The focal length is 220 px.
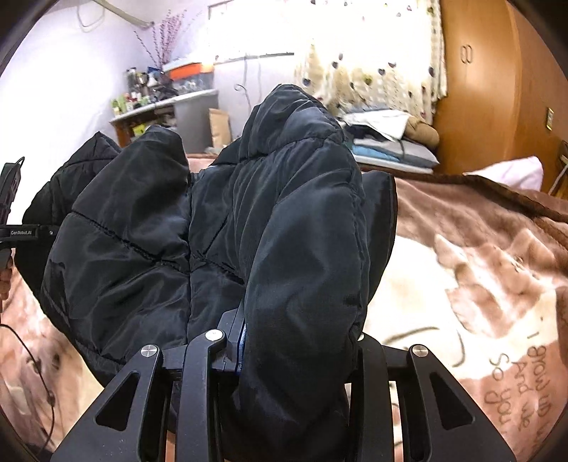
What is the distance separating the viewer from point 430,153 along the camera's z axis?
0.861m

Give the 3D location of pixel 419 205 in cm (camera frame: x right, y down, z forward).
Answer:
(33.5, -8.5, 45.8)

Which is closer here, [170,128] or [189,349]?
[189,349]

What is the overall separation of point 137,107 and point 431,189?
181.6 centimetres

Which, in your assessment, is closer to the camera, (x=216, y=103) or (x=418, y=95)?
(x=418, y=95)

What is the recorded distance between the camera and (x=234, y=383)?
0.213 ft

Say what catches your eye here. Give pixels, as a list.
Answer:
- black quilted jacket (149,249)

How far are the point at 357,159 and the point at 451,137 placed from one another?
0.535m

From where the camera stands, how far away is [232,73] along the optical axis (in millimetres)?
1163

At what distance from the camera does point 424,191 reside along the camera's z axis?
1.676 ft

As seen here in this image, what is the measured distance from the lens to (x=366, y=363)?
0.198 feet

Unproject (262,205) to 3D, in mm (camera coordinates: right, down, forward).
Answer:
(-10, -18, 113)

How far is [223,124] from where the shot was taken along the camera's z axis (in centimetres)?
132.3

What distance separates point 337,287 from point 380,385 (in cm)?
3.5

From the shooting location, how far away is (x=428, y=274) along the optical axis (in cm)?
31.3

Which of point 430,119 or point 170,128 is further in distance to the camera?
point 170,128

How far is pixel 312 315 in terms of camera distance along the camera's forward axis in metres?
0.062

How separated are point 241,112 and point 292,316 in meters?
1.604
